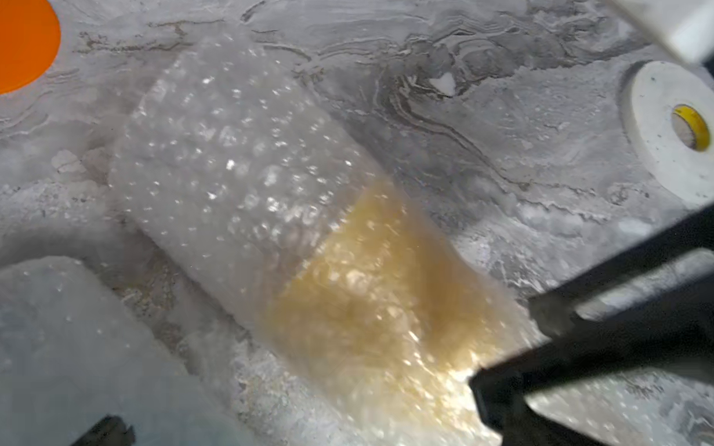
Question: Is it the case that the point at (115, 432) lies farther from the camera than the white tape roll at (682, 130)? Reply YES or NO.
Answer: NO.

